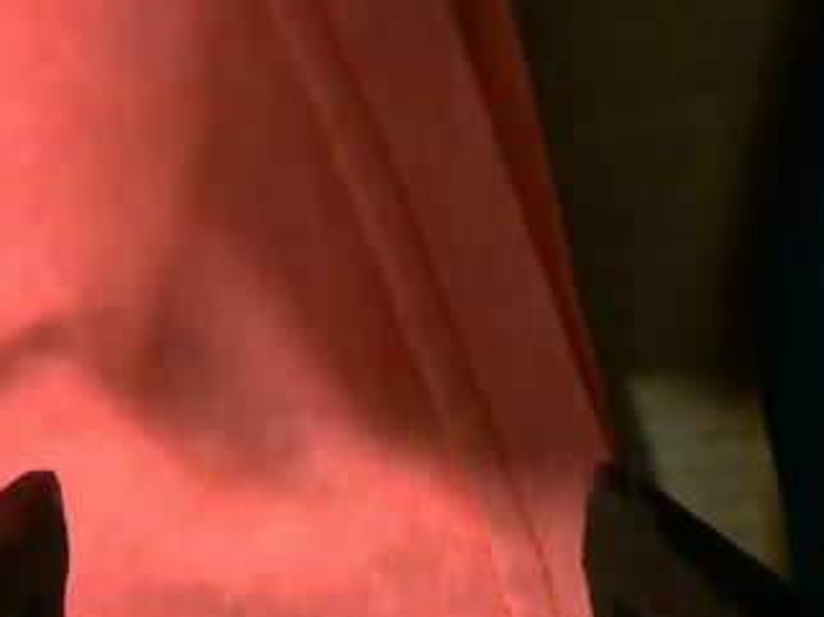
<question>lateral offset of the hem near <482, 288> from the gripper fingers? [metres] No need to be exact. Tell me briefly.</question>
<answer>Roughly 0.02 metres to the right.</answer>
<question>The hem near <482, 288> - up or down from the gripper axis in the wrist image? Tell me briefly.</question>
<answer>Up.</answer>
<question>tcp to the hem near <482, 288> along the approach axis, how far
[metres] No need to be exact. Tell me briefly.</question>
<answer>0.03 metres in the pointing direction.</answer>
